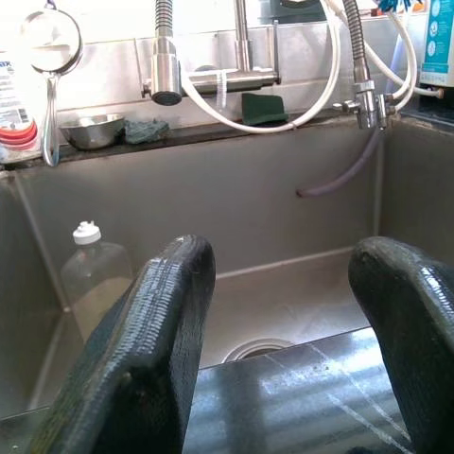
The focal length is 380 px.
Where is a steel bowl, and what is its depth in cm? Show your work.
Position in the image: (88, 132)
Edges: (64, 136), (124, 127)
Size in pixels = sqrt((124 - 64)^2 + (136 - 127)^2) = 61 px
Real size ≈ 7.2 cm
Depth = focal length * real size / size in pixels = 380 * 7.2 / 61 = 44.9 cm
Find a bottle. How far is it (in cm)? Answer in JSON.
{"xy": [96, 274], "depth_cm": 44.0}
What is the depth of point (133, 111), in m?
0.521
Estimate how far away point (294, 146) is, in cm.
54.5
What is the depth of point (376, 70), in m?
0.532
